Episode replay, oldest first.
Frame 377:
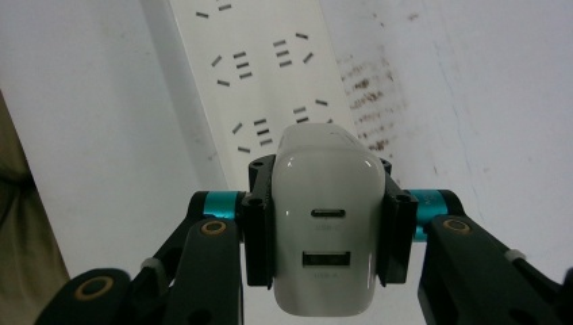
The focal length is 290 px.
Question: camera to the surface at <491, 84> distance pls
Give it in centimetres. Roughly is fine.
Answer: 21

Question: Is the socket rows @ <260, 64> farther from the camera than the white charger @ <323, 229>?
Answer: yes

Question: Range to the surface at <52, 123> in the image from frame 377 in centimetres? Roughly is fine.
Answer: 20

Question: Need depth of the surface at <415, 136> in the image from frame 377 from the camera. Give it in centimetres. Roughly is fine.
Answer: 21

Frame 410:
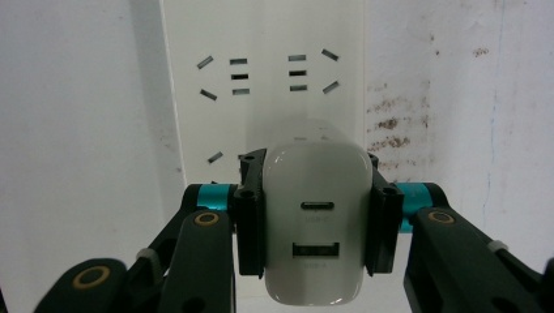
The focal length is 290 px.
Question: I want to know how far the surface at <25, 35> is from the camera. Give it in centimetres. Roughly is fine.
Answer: 14

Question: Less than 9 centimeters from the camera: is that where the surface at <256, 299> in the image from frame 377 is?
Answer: no

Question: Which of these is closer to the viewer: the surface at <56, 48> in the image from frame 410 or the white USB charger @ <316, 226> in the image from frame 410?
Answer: white USB charger @ <316, 226> in the image from frame 410

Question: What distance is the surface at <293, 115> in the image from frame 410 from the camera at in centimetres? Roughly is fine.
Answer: 13

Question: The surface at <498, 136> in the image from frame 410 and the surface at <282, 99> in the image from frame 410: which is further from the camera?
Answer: surface at <498, 136> in the image from frame 410

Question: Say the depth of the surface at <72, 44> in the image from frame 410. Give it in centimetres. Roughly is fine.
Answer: 15

